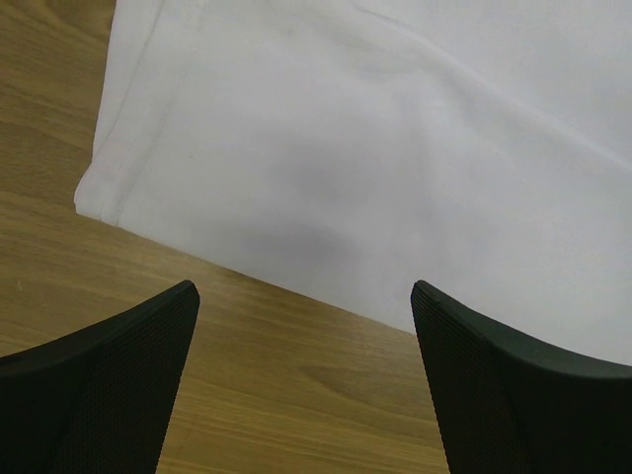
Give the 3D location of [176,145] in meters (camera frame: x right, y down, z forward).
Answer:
(-0.069, -0.046, 0.186)

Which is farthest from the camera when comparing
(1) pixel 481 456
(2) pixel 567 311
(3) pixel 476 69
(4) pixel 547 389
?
(2) pixel 567 311

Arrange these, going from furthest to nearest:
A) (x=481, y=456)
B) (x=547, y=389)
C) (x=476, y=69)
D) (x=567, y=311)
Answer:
(x=567, y=311), (x=476, y=69), (x=481, y=456), (x=547, y=389)

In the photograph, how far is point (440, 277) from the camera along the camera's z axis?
20.6 centimetres

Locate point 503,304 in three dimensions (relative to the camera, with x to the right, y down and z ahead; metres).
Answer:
(0.101, 0.034, 0.210)

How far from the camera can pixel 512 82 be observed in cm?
18.3

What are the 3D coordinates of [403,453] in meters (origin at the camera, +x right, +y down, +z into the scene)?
(0.051, 0.129, 0.233)

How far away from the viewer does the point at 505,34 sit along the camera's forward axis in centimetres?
17.8

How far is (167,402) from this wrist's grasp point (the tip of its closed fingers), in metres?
0.059

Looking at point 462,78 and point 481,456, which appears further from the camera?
point 462,78

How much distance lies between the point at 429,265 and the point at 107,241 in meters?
0.167

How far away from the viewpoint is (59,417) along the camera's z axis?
0.235 ft

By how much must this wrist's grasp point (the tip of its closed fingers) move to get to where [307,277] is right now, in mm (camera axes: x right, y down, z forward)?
(1, 0, 55)

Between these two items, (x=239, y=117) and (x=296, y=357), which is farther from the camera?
(x=296, y=357)

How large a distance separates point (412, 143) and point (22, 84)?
186mm

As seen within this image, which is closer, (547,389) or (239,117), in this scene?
(547,389)

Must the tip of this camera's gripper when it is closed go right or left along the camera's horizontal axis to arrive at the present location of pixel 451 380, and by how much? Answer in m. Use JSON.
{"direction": "right", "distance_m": 0.043}

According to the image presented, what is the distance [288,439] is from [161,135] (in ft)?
0.602

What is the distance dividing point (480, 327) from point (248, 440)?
18.3cm

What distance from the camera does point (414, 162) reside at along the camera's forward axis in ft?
0.626

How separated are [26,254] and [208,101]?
0.124 metres

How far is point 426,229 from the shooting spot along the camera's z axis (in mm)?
199

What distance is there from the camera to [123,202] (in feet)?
0.631

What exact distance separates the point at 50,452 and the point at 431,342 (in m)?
0.102

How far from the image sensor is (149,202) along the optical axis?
193 mm

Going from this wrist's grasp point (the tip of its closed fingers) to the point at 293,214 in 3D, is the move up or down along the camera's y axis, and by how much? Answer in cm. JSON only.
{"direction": "up", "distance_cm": 3.2}

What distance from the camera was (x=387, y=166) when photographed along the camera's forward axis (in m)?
0.191
